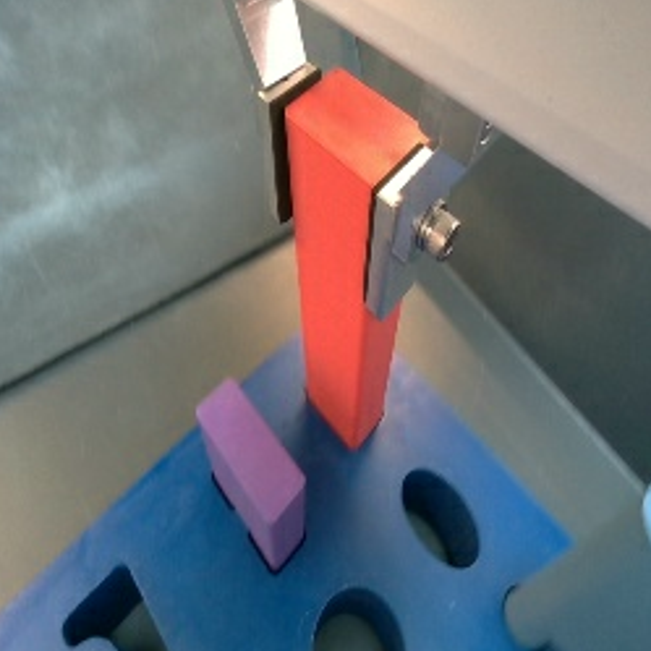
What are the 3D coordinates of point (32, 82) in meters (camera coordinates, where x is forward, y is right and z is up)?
(0.287, -0.211, 0.132)

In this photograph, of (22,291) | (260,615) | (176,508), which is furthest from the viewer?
(22,291)

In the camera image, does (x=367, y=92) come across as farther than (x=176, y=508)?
No

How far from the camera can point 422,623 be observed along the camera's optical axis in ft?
0.632

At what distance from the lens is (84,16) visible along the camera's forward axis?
30.1cm

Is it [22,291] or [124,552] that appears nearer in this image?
[124,552]

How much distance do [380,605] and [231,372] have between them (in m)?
0.164

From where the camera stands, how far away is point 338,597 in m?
0.202

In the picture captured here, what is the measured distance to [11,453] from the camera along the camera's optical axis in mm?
268

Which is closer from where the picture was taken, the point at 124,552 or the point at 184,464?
the point at 124,552

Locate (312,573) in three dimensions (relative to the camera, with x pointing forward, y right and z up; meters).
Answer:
(0.200, -0.006, -0.092)

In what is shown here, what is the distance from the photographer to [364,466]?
0.228m

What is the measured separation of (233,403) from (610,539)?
14.5 cm

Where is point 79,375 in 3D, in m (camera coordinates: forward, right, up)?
(0.298, -0.182, -0.028)

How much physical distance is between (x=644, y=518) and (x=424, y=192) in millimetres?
96

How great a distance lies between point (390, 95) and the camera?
386 millimetres

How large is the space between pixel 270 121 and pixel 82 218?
237 mm

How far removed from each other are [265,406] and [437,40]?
19.2 centimetres

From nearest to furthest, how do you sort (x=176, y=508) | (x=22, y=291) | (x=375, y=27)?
(x=375, y=27), (x=176, y=508), (x=22, y=291)

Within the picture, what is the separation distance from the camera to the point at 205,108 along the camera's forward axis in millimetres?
341

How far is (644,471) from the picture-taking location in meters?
0.284

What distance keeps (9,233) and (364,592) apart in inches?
11.67

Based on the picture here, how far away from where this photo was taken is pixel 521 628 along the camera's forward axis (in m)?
0.185
